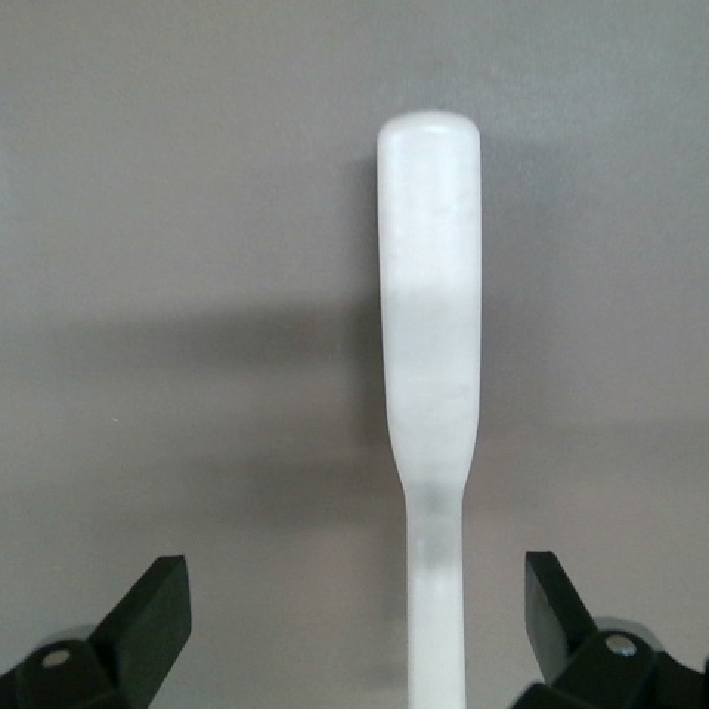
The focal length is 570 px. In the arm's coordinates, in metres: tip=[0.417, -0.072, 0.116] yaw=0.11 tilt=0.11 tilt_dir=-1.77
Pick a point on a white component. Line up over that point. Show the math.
White component: pixel (429, 151)
Going straight down, the gripper lands at: (378, 421)
Offset right in the picture ≈ 0.022 m
Offset up in the picture ≈ 0.121 m
Picture right, in the arm's axes = (cos(yaw), sin(yaw)) = (cos(0.11), sin(0.11)) = (0.994, 0.110)
Picture up, in the arm's axes = (-sin(yaw), cos(yaw)) = (-0.110, 0.994)
Move = offset right * picture right + offset up * picture up = 0.022 * (0.994, 0.110) + 0.121 * (-0.110, 0.994) = (0.009, 0.123) m
New position = tip + move = (0.417, -0.072) + (0.009, 0.123) = (0.426, 0.051) m
Distance to move = sqrt(0.009^2 + 0.123^2) = 0.123 m
Already lined up (within 0.02 m)? 0.123 >= 0.02, so no
